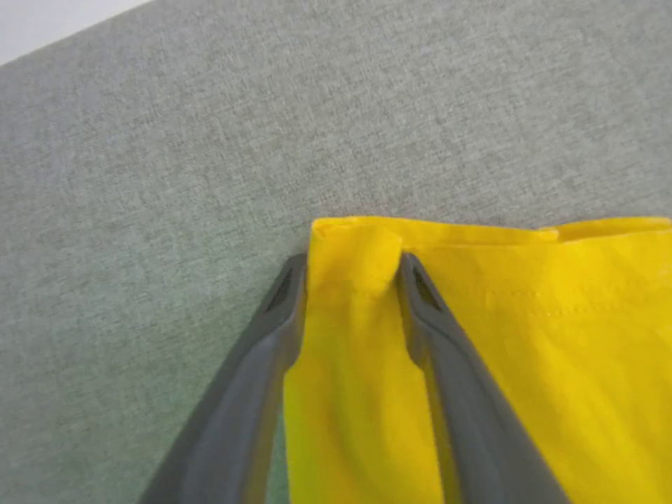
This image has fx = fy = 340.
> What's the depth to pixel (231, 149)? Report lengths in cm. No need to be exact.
10 cm
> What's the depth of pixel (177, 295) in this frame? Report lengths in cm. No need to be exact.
10 cm
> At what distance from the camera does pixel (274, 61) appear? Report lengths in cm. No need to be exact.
10 cm
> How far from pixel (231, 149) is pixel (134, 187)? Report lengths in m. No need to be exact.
0.03 m
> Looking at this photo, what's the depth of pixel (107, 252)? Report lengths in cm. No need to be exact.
10 cm
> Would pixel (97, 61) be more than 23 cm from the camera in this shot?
No
